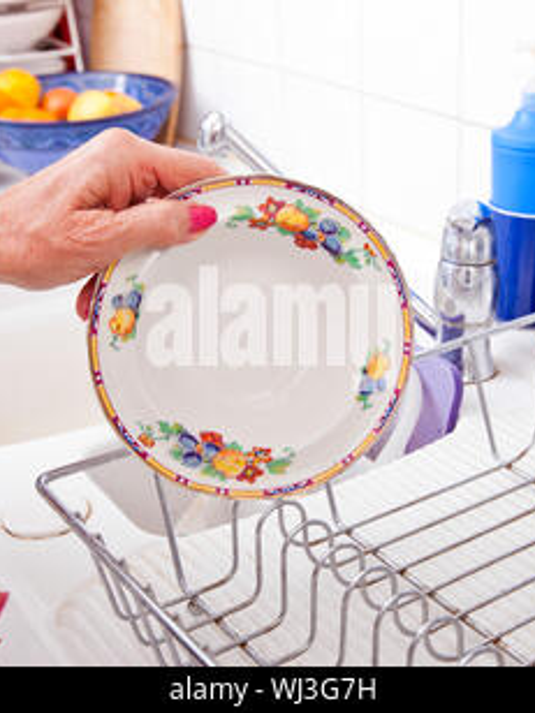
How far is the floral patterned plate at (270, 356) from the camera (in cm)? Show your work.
Endpoints: (87, 336), (413, 336)
Physical size ~ 20.7 cm
Apparent size = 413 - 87 = 326 px
Focal length ~ 1110 px
Depth = focal length * physical size / apparent size = 1110 * 20.7 / 326 = 70.5 cm
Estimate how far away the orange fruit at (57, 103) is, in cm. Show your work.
Endpoints: (42, 97), (76, 97)
Physical size ~ 4.2 cm
Apparent size = 76 - 42 = 34 px
Depth = focal length * physical size / apparent size = 1110 * 4.2 / 34 = 137.1 cm
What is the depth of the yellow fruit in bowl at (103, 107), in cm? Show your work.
Endpoints: (67, 110), (141, 105)
Physical size ~ 9.0 cm
Apparent size = sqrt((141 - 67)**2 + (110 - 105)**2) = 74 px
Depth = focal length * physical size / apparent size = 1110 * 9.0 / 74 = 135.0 cm
